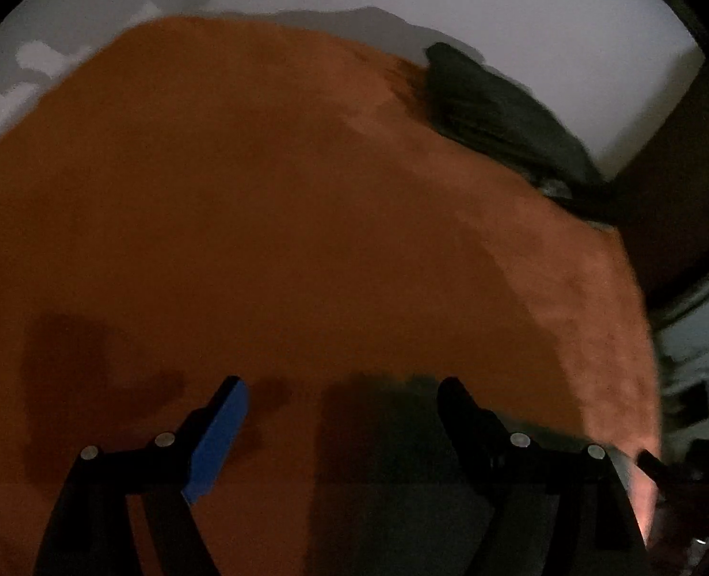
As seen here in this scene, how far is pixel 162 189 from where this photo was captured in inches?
9.63

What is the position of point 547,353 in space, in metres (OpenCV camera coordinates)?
(0.243, 0.079, 0.304)

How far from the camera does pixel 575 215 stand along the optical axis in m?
0.553

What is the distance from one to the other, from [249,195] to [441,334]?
233mm

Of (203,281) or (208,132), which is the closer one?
(203,281)

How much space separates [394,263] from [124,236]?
0.869ft

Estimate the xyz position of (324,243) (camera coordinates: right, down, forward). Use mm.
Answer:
(-28, -42, 273)

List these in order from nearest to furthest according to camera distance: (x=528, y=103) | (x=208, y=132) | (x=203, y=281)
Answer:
(x=203, y=281)
(x=208, y=132)
(x=528, y=103)

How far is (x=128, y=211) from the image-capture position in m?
0.220

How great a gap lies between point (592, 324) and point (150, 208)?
638 millimetres

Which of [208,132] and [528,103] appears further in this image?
[528,103]

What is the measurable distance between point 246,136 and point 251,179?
86mm

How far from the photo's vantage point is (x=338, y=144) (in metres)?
0.360

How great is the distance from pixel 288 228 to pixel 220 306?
0.100 meters

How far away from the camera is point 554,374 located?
0.292m

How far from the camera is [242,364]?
197 millimetres

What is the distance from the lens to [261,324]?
21.7cm

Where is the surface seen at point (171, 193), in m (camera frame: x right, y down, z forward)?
(-0.185, -0.098, 0.246)

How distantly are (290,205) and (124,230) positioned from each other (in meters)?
0.170

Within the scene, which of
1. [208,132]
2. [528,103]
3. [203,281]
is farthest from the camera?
[528,103]

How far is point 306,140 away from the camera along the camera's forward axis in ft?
1.132

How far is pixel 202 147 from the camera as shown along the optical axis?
0.289m

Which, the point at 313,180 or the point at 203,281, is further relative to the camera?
the point at 313,180
